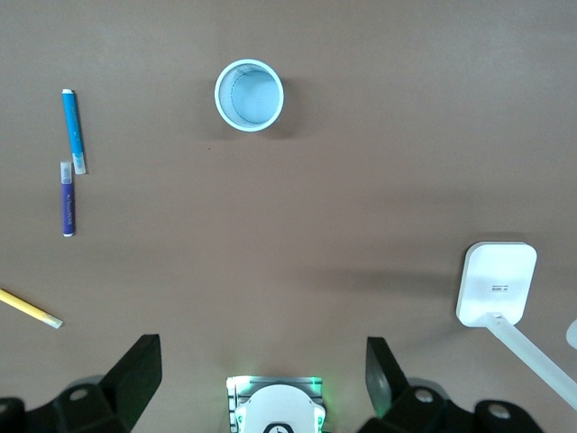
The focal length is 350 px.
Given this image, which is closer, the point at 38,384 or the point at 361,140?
the point at 361,140

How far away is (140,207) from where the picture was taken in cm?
60.1

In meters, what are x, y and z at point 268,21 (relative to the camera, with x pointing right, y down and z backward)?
(-0.033, -0.289, -0.509)

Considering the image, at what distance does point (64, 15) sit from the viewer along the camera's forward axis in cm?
51.0

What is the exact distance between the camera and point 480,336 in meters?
0.677

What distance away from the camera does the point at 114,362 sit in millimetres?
706

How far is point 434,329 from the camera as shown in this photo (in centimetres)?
67.4

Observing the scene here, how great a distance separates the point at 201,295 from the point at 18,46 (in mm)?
490

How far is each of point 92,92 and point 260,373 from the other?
0.597 metres

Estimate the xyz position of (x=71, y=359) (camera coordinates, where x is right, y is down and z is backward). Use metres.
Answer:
(-0.447, 0.289, -0.705)

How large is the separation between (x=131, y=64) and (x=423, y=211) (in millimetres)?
527

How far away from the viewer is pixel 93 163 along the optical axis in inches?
22.76

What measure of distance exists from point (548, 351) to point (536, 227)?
0.272 metres

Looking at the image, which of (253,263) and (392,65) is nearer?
(392,65)

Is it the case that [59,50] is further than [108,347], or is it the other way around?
[108,347]

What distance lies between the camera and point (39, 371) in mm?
715

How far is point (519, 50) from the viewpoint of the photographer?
1.697ft

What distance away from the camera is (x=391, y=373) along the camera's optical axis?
0.118 m

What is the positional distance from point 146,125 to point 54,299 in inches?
15.37

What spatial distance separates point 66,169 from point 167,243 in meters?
0.204

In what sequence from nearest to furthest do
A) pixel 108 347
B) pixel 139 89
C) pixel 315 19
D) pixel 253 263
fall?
pixel 315 19
pixel 139 89
pixel 253 263
pixel 108 347

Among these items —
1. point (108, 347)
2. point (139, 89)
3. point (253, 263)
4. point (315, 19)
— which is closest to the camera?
point (315, 19)

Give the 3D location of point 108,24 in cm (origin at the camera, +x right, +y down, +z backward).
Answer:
(-27.0, -28.7, -51.3)
